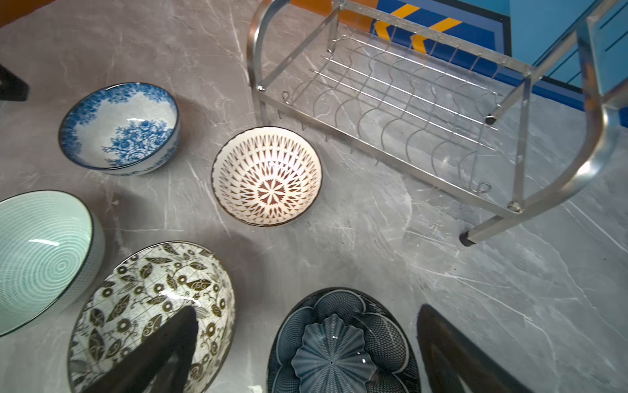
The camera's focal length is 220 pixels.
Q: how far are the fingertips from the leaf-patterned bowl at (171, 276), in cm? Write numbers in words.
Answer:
Nineteen centimetres
